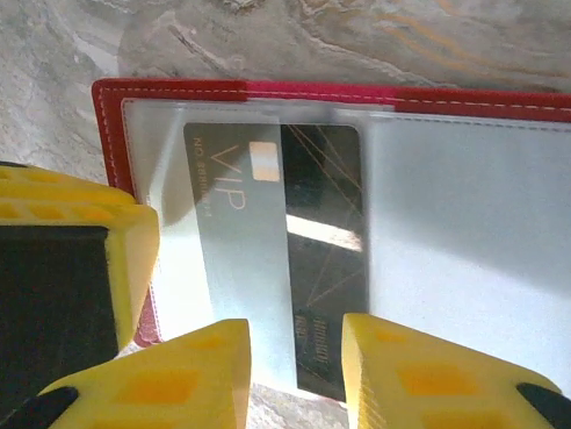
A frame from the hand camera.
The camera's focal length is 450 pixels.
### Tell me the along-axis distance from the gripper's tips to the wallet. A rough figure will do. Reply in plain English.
The axial distance from the jaws to the wallet is 0.02m.

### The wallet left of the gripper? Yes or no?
no

